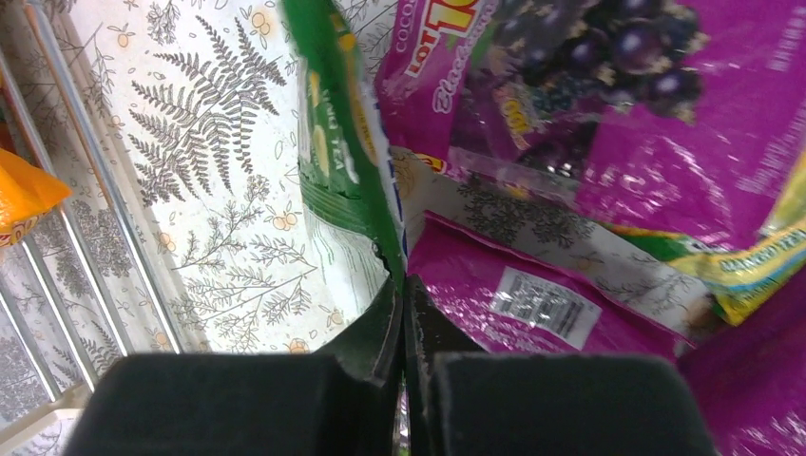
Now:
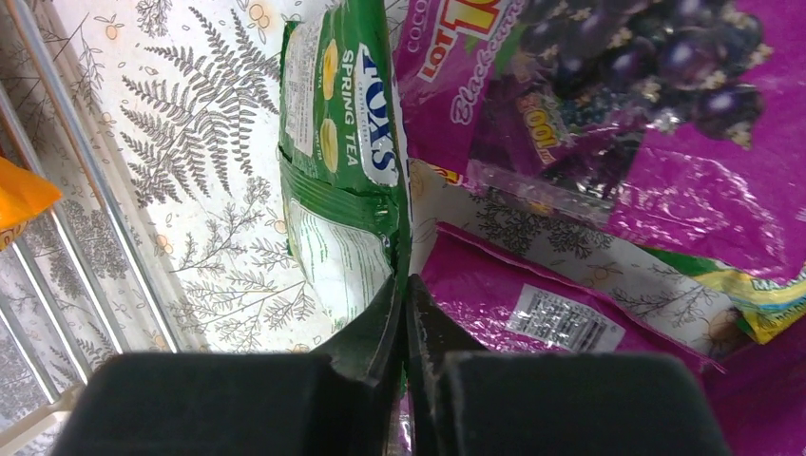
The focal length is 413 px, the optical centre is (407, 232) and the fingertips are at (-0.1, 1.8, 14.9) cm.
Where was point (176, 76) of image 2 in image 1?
[182, 81]
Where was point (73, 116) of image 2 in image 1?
[85, 119]
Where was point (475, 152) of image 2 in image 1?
[456, 139]
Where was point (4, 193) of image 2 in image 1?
[17, 186]
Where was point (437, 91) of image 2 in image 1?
[421, 85]
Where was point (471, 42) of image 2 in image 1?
[452, 40]
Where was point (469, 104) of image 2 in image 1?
[448, 94]
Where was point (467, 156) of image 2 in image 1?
[448, 142]
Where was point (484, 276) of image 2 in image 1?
[467, 259]
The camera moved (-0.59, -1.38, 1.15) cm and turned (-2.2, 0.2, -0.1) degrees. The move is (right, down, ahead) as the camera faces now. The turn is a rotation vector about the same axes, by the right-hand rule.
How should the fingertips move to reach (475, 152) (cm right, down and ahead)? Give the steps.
Same point in image 1: (456, 139)
Lens distortion: small
Without the rotation = (456, 139) rotated by (2.2, -0.2, 0.1) degrees = (455, 122)
Shift in y = 122 - 152 = -30 px
Pixels from centre = 122 - 232 = -110 px
Depth = (focal length * move down - pixels from centre * move ahead) / shift = (413 * (-1.38) - (-110) * 1.15) / (-30) = (-569.94 - (-126.5)) / (-30) = -443.44 / (-30) = 14.8 cm
Right of the camera = (x - centre x) * depth / focal length = (475 - 407) * 14.8 / 413 = 2.4 cm
Down from the camera = (y - centre y) * depth / focal length = (152 - 232) * 14.8 / 413 = -2.9 cm
Offset = (right, down, depth) - fingertips = (2.4, -2.9, 14.8) - (-0.1, 1.8, 14.9) = (2.5, -4.7, -0.1) cm
Would closing now pinch that exact spot? no
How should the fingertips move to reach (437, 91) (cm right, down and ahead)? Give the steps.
Same point in image 1: (421, 85)
Lens distortion: small
Without the rotation = (421, 85) rotated by (2.2, -0.2, 0.1) degrees = (420, 67)
Shift in y = 67 - 91 = -24 px
Pixels from centre = 67 - 232 = -165 px
Depth = (focal length * move down - pixels from centre * move ahead) / shift = (413 * (-1.38) - (-165) * 1.15) / (-24) = (-569.94 - (-189.75)) / (-24) = -380.19 / (-24) = 15.8 cm
Right of the camera = (x - centre x) * depth / focal length = (437 - 407) * 15.8 / 413 = 1.1 cm
Down from the camera = (y - centre y) * depth / focal length = (91 - 232) * 15.8 / 413 = -5.4 cm
Offset = (right, down, depth) - fingertips = (1.1, -5.4, 15.8) - (-0.1, 1.8, 14.9) = (1.2, -7.2, 0.9) cm
Would closing now pinch that exact spot? no
